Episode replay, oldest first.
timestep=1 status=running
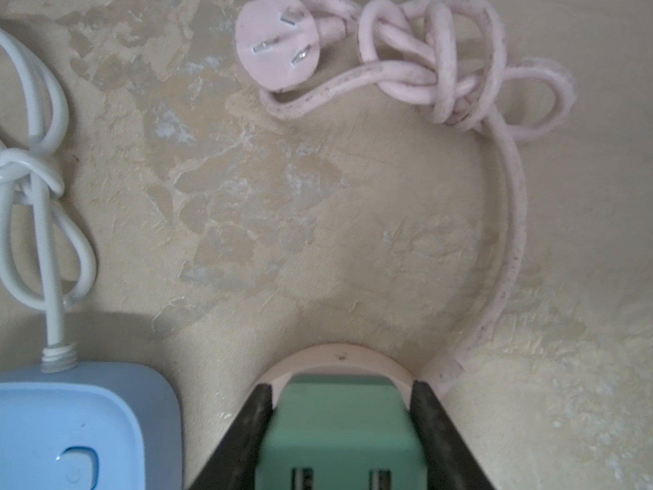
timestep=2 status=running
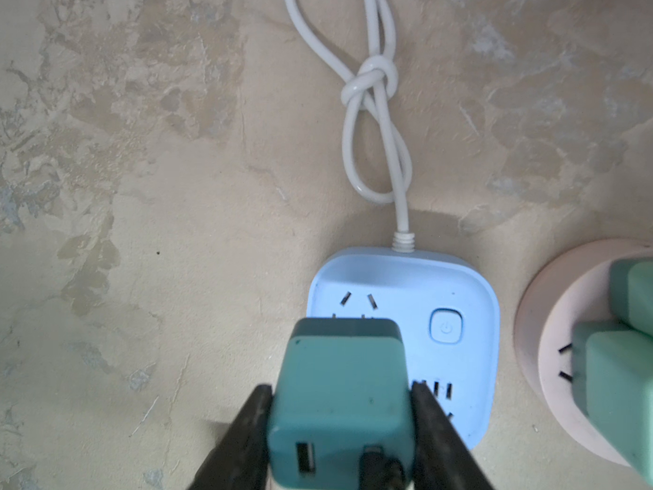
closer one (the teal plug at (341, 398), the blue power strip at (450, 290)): The teal plug.
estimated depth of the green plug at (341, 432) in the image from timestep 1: 7.6 centimeters.
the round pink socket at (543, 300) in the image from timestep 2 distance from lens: 15.7 centimeters.
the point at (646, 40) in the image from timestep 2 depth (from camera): 14.9 centimeters.
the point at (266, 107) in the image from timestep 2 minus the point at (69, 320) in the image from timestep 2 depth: -4.8 centimeters.
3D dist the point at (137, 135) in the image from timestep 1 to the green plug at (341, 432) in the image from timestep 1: 16.3 centimeters.
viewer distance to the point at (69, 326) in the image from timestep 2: 23.8 centimeters.
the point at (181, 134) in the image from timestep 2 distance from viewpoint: 20.2 centimeters.
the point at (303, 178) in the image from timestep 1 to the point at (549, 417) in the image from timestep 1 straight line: 15.1 centimeters.
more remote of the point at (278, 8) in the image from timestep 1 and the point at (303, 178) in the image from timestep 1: The point at (303, 178) in the image from timestep 1.
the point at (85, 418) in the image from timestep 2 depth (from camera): 24.6 centimeters.
